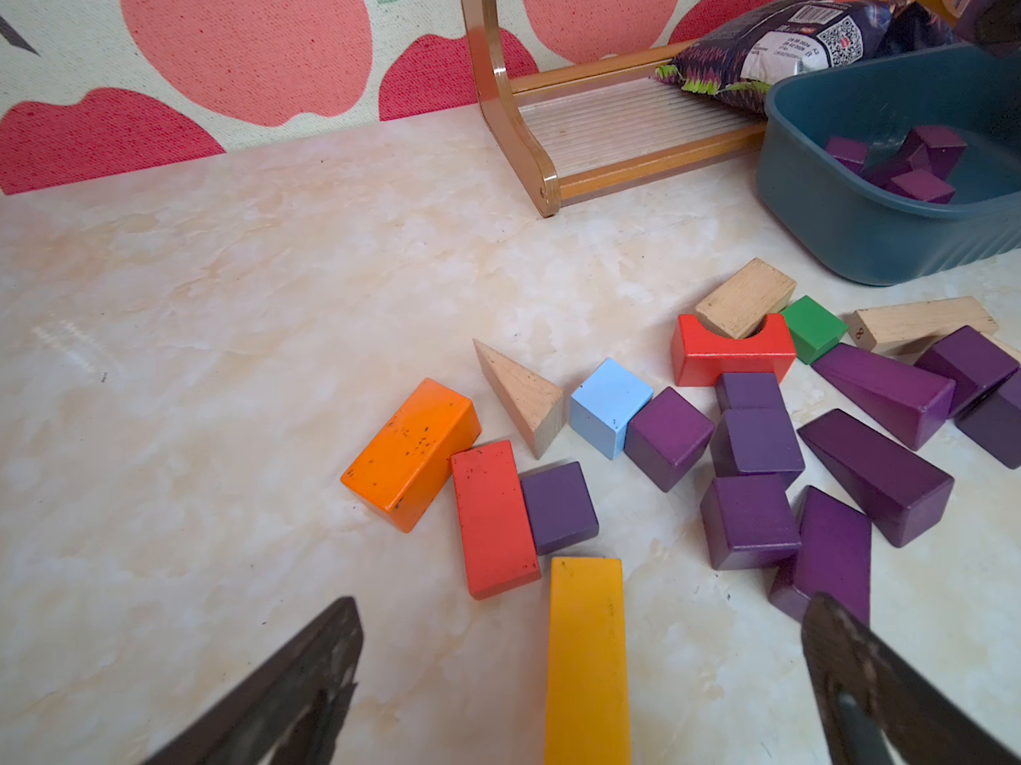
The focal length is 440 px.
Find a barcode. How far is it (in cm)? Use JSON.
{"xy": [815, 14], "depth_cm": 35.3}
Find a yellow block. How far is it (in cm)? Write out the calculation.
Location: (586, 709)
Edges: (549, 661), (626, 661)
Apparent size = 626 − 549 = 77 px
Actual size ≈ 2.8 cm
Distance from the camera = focal length × actual size / apparent size = 440 × 2.8 / 77 = 16.0 cm
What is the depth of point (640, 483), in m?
0.216
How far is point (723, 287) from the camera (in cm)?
25.0
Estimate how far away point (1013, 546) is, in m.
0.195
